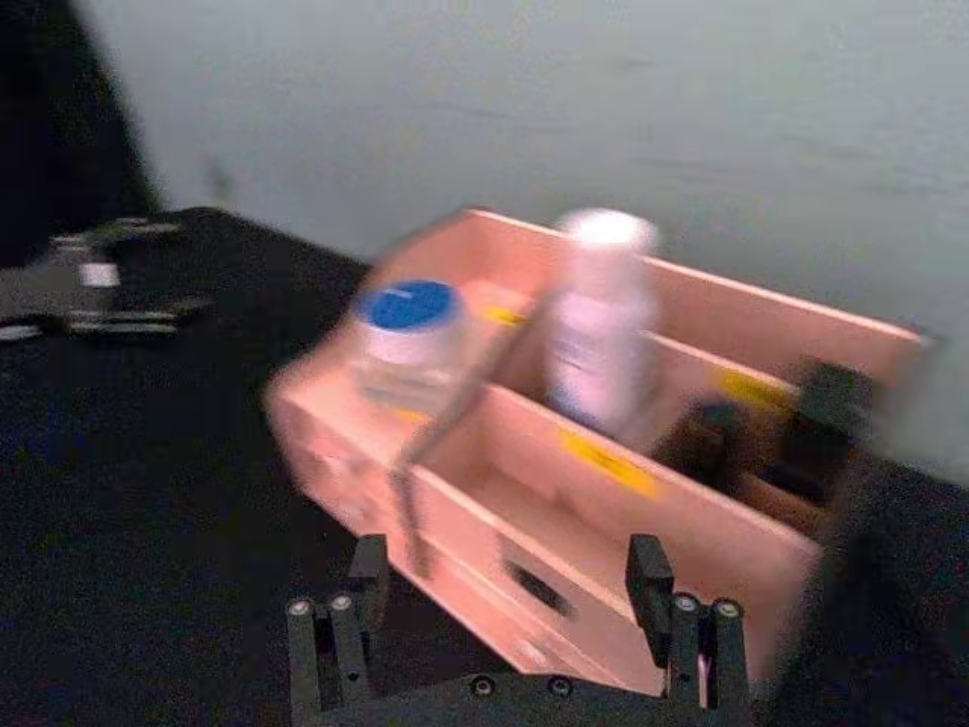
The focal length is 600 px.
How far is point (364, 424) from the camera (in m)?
0.33
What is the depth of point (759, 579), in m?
0.24
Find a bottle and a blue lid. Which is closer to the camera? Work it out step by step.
Bottle: pixel (600, 356), depth: about 26.4 cm
Blue lid: pixel (412, 303), depth: about 31.0 cm
Compare the depths: 26.4 < 31.0
Closer to the camera: bottle
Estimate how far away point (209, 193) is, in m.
0.85
